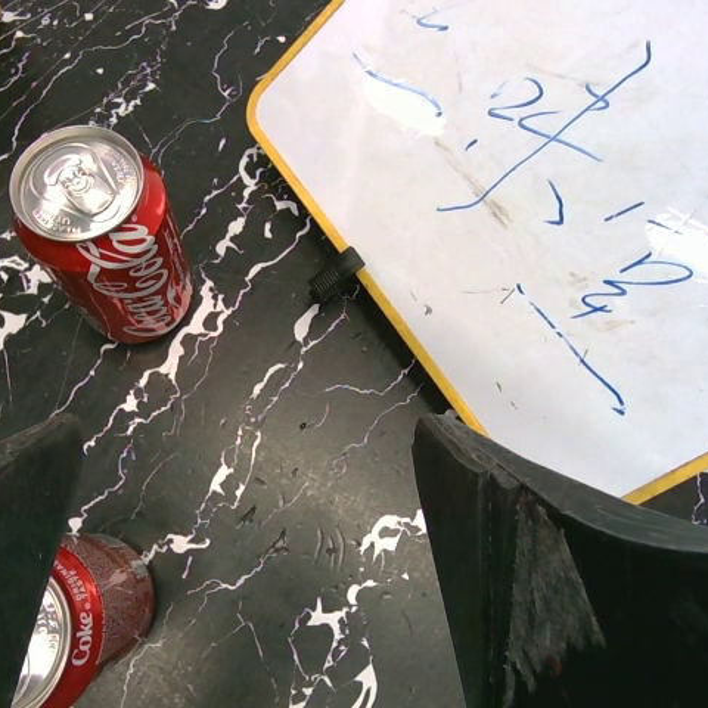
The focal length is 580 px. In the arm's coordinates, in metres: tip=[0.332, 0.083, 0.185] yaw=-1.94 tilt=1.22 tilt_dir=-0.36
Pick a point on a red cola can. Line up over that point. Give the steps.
Red cola can: at (93, 217)
Where the gripper would land: (259, 496)
Error right in the picture ≈ -0.065 m
Error up in the picture ≈ 0.095 m
Picture right, in the arm's axes = (cos(yaw), sin(yaw)) = (cos(-1.94), sin(-1.94)) = (-0.361, -0.933)
Picture up, in the arm's axes = (-sin(yaw), cos(yaw)) = (0.933, -0.361)
Move = error right × picture right + error up × picture up = -0.065 × (-0.361, -0.933) + 0.095 × (0.933, -0.361) = (0.112, 0.026) m
Goal = tip + move = (0.332, 0.083) + (0.112, 0.026) = (0.444, 0.109) m
Length of the move = √(0.112² + 0.026²) = 0.115 m
Lined up to begin with (within 0.02 m)? 0.115 ≥ 0.02, so no
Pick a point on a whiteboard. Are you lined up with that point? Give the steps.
Whiteboard: at (530, 165)
Where the gripper would land: (259, 496)
Error right in the picture ≈ 0.130 m
Error up in the picture ≈ 0.145 m
Picture right, in the arm's axes = (cos(yaw), sin(yaw)) = (cos(-1.94), sin(-1.94)) = (-0.361, -0.933)
Picture up, in the arm's axes = (-sin(yaw), cos(yaw)) = (0.933, -0.361)
Move = error right × picture right + error up × picture up = 0.130 × (-0.361, -0.933) + 0.145 × (0.933, -0.361) = (0.088, -0.174) m
Goal = tip + move = (0.332, 0.083) + (0.088, -0.174) = (0.420, -0.091) m
Length of the move = √(0.088² + (-0.174)²) = 0.195 m
Lined up (within 0.02 m)? 0.195 ≥ 0.02, so no
